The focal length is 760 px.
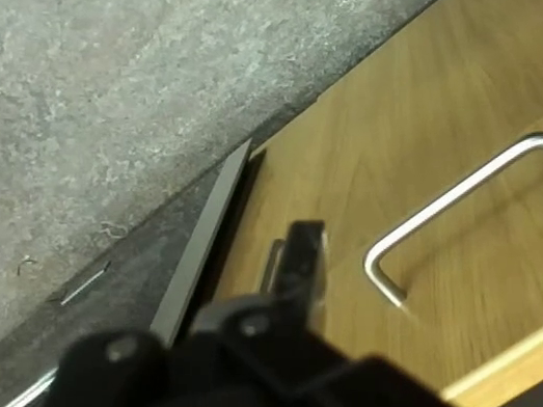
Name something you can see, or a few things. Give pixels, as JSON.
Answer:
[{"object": "handle", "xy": [449, 198]}]

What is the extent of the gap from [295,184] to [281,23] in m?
0.384

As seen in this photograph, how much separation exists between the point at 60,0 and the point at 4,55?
0.128m

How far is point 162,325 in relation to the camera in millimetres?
683

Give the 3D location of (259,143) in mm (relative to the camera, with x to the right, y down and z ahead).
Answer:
(-17, -93, 1189)

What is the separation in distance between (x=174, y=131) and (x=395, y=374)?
1.124 metres

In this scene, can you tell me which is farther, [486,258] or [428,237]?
[428,237]

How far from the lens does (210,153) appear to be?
1.212m

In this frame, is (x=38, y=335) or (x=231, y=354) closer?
(x=231, y=354)

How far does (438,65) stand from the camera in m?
0.726

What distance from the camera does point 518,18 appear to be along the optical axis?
65.8 centimetres

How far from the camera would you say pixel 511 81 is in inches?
22.18

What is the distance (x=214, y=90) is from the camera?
45.55 inches

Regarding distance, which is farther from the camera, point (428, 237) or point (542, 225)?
point (428, 237)

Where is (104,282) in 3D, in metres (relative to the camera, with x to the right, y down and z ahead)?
(-0.205, 0.098, 1.004)

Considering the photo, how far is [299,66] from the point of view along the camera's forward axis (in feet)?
3.668

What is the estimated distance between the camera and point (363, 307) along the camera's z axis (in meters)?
0.370

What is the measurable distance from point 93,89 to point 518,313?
1000 mm
